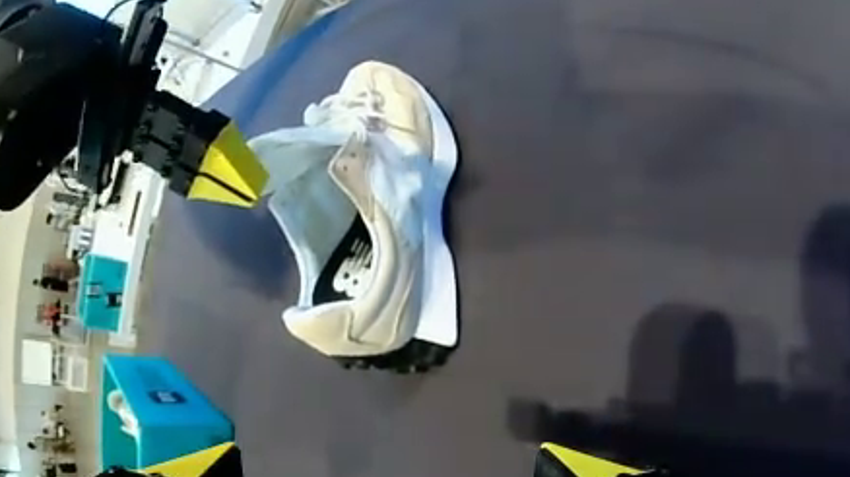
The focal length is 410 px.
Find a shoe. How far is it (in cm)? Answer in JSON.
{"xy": [361, 179], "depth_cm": 27.0}
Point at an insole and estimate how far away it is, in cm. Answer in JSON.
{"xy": [348, 268], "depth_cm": 30.4}
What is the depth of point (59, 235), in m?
5.392
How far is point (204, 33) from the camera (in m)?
3.373
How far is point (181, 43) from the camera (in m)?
3.044
